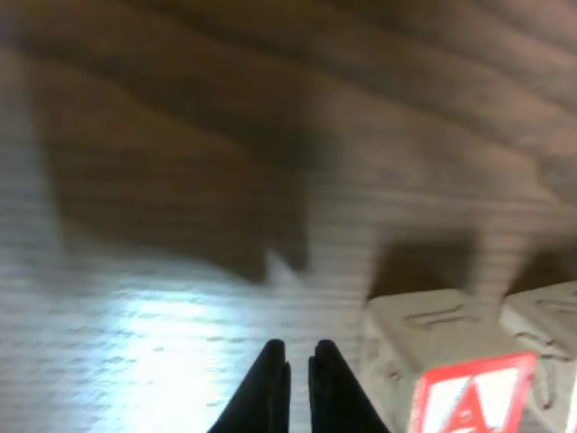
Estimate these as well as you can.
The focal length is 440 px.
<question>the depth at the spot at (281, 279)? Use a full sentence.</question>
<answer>From where the picture was taken, the spot at (281, 279) is about 4.3 in away.</answer>
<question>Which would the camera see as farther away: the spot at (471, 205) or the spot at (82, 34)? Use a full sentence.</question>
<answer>Comparing the spot at (82, 34) and the spot at (471, 205), the more distant object is the spot at (471, 205).</answer>
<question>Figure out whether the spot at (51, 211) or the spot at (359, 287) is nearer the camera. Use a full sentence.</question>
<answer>Measured from the camera, the closer of the spot at (359, 287) and the spot at (51, 211) is the spot at (51, 211).</answer>
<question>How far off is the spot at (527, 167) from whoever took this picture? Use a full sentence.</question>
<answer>Looking through the camera, the spot at (527, 167) is about 4.6 in away.</answer>
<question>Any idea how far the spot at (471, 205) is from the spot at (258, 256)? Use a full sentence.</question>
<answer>Taking depth into account, the spot at (471, 205) and the spot at (258, 256) are 2.3 in apart.</answer>
